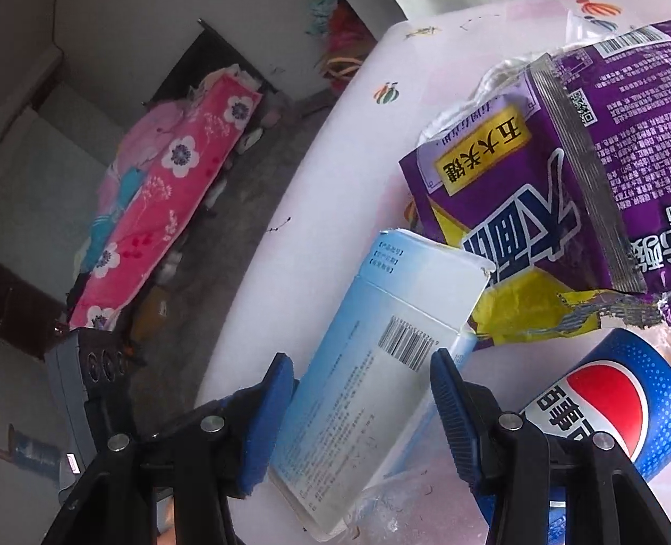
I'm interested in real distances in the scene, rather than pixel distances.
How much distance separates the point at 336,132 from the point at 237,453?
40.7 centimetres

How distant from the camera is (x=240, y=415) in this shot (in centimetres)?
8.0

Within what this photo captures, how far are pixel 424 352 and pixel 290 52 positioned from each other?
2109mm

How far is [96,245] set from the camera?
1.783 m

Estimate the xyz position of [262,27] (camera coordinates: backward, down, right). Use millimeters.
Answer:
(-1541, -1476, -474)

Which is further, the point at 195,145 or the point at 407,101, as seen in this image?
the point at 195,145

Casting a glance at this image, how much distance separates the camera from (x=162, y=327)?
67.22 inches

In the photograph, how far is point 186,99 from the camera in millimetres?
2207

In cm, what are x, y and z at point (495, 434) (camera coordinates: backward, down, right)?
(-6.8, 4.1, 4.0)

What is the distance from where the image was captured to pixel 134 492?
0.162 feet

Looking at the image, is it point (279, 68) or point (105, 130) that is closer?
point (279, 68)

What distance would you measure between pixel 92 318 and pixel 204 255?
765mm

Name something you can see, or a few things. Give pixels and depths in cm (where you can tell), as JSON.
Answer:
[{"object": "blue label", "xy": [614, 409]}, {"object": "crumpled purple foil snack bag", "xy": [620, 186]}, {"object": "pale blue rectangular cardboard box", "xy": [370, 388], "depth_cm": 14.6}]

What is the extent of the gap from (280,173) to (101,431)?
1.658 metres

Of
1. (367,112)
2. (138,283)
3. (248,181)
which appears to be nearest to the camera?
(367,112)

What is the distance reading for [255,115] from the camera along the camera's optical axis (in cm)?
209.5

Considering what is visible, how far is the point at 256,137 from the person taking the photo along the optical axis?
2.165 meters

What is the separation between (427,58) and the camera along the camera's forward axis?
0.381 m
